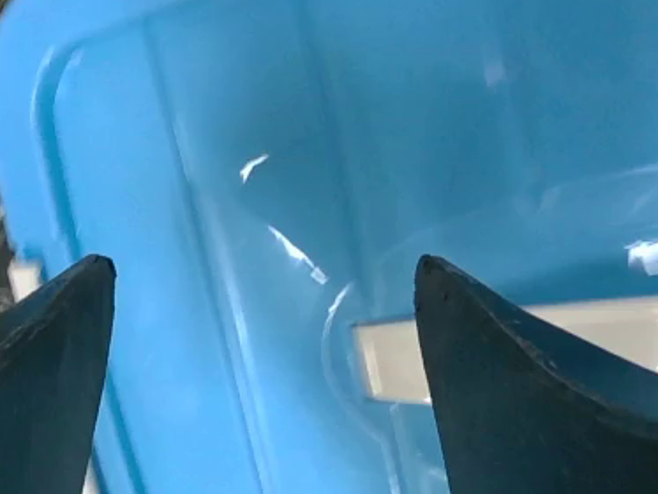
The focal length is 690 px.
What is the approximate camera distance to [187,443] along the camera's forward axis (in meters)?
0.199

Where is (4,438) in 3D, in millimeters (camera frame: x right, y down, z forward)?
(-41, 24, 85)

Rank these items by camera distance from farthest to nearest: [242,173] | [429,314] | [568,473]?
1. [242,173]
2. [429,314]
3. [568,473]

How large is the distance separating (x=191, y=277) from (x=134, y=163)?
0.111 feet

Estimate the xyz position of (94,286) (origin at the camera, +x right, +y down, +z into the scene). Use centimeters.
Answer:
(-4.4, 0.8, 12.9)

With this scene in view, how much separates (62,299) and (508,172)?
0.096 metres

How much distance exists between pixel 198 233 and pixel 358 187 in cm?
4.5

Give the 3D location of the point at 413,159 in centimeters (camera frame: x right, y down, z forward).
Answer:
(1.9, -2.0, 15.8)

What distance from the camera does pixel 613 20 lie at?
13.8 cm

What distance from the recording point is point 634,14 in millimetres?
136

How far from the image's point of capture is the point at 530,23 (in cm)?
14.2

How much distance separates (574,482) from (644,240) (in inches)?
3.44

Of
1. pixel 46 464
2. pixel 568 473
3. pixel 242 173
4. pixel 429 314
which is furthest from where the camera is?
pixel 242 173

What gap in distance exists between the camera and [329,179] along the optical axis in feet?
0.545

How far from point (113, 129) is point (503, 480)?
0.128 metres

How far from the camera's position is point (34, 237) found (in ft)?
0.628

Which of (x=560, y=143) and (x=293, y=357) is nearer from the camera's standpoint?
(x=560, y=143)

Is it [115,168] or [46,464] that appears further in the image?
[115,168]

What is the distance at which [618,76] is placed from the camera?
14.1 cm

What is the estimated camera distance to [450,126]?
15.3 centimetres

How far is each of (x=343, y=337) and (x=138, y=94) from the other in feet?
0.266

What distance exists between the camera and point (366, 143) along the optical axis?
16.1 centimetres
